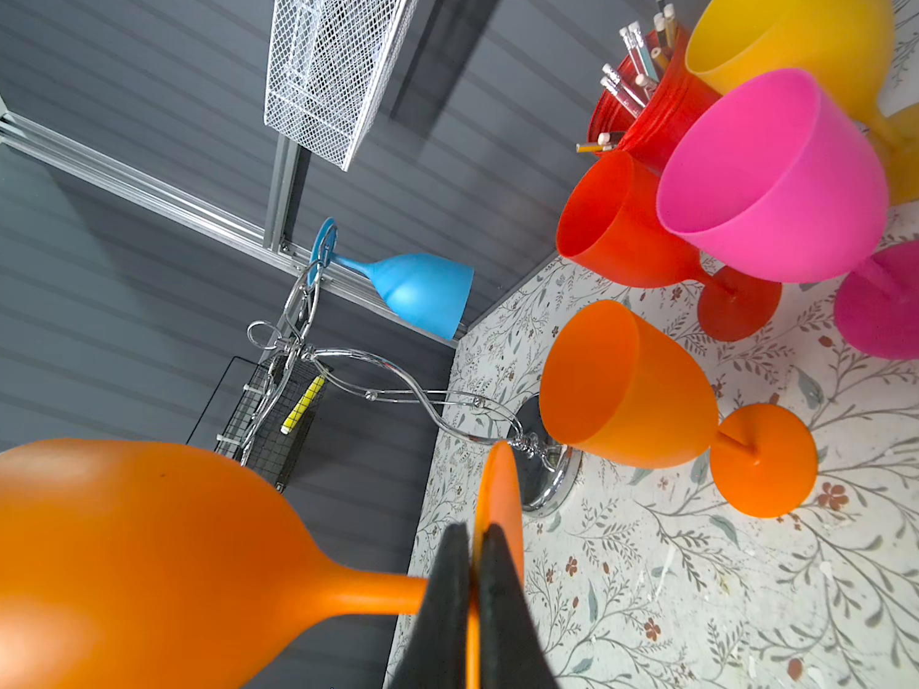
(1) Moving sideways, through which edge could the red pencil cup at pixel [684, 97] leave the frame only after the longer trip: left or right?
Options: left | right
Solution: left
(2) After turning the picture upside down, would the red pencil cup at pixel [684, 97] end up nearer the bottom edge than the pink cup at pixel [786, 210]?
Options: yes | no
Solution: yes
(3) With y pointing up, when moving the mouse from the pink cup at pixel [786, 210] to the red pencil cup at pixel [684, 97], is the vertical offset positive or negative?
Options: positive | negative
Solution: positive
